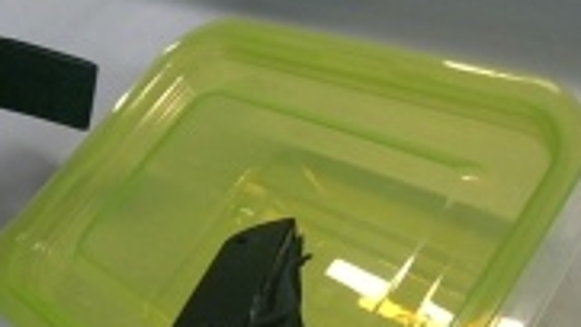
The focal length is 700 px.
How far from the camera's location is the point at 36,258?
0.211 meters

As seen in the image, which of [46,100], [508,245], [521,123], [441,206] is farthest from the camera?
[46,100]

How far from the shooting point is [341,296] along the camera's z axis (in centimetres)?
20.3

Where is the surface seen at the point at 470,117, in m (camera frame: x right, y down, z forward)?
(0.044, -0.011, 0.167)

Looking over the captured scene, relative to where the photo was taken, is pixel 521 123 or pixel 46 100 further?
pixel 46 100

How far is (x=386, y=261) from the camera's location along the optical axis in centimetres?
20.3

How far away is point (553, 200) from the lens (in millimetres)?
131

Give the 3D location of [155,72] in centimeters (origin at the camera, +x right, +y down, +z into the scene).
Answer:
(-4.1, -2.8, 23.3)

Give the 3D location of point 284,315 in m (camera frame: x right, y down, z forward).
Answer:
(-0.001, 0.018, 0.084)

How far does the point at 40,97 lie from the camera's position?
259mm

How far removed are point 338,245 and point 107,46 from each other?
0.693ft

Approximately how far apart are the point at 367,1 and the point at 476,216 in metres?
0.125

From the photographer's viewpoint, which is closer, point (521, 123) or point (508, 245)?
point (508, 245)

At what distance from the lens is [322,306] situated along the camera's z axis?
205mm

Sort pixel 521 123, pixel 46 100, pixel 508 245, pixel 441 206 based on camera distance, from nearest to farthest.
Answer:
pixel 508 245 → pixel 521 123 → pixel 441 206 → pixel 46 100

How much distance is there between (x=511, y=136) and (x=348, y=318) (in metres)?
0.074

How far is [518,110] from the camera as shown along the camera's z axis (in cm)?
15.3

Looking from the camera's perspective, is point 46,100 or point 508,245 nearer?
point 508,245

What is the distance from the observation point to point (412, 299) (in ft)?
0.627

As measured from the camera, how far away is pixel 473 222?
19.6 centimetres

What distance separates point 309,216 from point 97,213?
0.063 m

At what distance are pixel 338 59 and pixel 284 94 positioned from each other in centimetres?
2.9

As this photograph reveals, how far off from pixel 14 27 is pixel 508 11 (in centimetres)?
31.1
